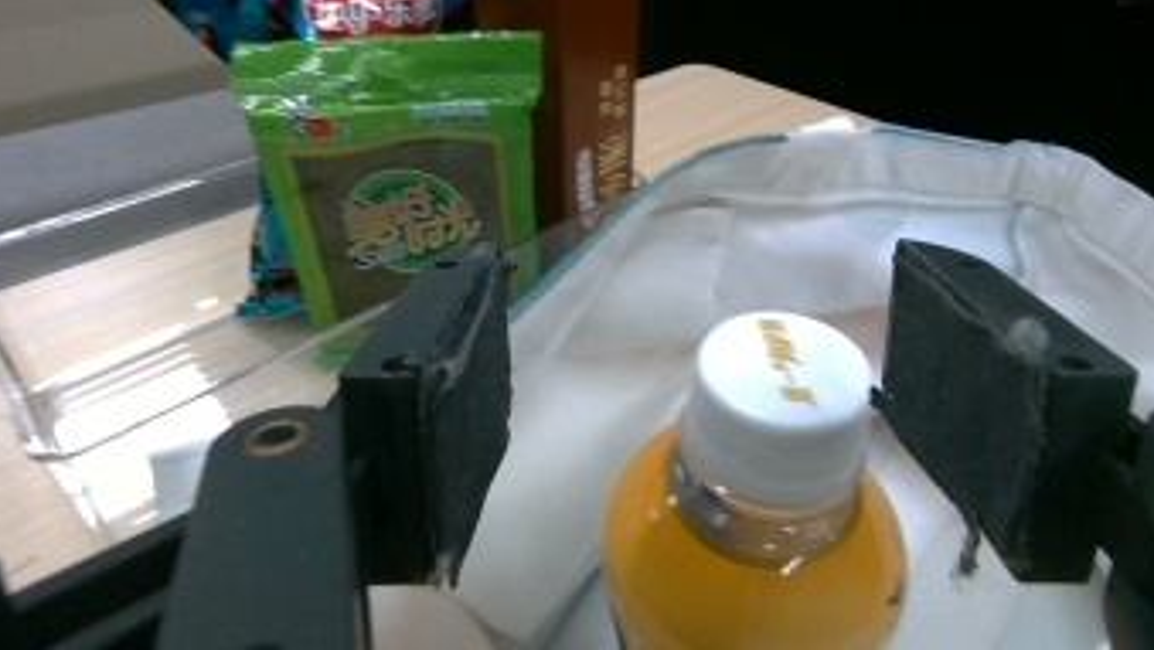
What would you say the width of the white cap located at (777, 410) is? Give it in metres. 0.029 m
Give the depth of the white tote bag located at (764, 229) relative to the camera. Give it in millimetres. 280 mm
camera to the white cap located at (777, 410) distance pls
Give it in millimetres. 116 mm
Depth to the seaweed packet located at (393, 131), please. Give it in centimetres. 28.7 cm
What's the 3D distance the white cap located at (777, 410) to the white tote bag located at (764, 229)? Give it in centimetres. 16.9 cm
